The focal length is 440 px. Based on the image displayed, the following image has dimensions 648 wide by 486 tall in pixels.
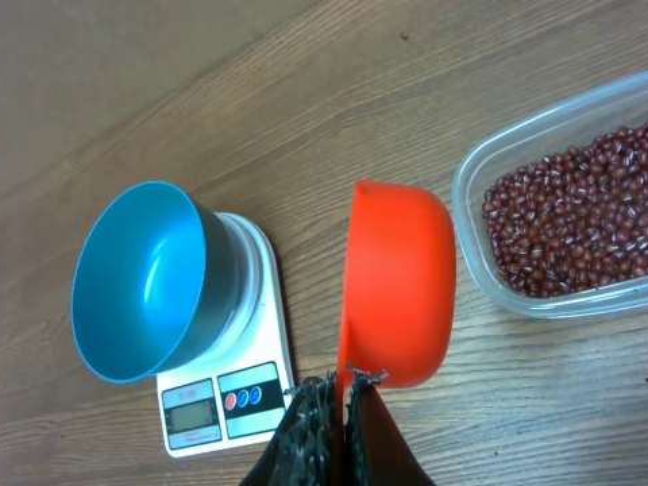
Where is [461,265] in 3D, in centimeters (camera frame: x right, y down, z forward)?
(10.5, 1.7, 33.0)

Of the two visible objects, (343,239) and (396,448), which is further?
(343,239)

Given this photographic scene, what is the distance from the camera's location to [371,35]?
428mm

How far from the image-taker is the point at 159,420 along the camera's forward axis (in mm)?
457

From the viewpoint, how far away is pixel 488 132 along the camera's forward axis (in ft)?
1.13

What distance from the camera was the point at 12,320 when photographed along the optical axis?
655 mm

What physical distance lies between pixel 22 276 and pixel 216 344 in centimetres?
46.4

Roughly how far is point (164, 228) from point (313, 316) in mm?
173

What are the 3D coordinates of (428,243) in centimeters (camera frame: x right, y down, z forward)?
(2.2, 0.0, 9.2)

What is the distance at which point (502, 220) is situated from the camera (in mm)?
279

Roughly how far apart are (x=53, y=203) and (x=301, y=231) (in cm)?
46.3

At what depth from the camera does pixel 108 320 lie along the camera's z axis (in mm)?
416

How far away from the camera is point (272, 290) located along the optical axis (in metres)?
0.39

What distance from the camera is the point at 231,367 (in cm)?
39.5

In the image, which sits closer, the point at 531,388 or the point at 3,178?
the point at 531,388

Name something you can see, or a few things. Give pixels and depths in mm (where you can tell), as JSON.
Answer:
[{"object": "clear tub", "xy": [469, 215]}, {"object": "orange scoop", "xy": [396, 282], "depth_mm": 89}, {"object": "beans", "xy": [616, 203], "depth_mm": 245}]

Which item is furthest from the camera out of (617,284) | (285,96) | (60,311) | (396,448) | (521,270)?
(60,311)

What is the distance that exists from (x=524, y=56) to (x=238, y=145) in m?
0.30
